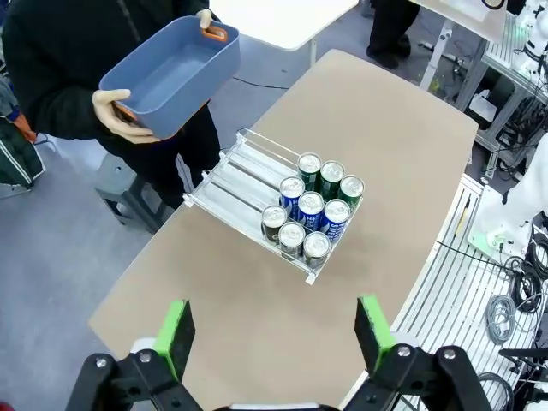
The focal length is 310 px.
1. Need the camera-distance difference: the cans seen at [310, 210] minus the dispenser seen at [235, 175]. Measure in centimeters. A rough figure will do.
-20
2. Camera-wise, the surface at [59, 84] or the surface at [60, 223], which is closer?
surface at [59, 84]
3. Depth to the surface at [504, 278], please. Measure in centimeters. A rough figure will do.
78
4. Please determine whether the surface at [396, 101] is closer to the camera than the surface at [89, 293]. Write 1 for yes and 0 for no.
1
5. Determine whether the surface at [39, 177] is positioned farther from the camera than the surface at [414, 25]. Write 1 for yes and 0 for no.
0
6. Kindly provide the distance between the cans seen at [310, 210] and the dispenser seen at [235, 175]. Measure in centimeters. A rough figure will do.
28
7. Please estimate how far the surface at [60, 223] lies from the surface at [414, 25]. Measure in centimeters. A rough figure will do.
364
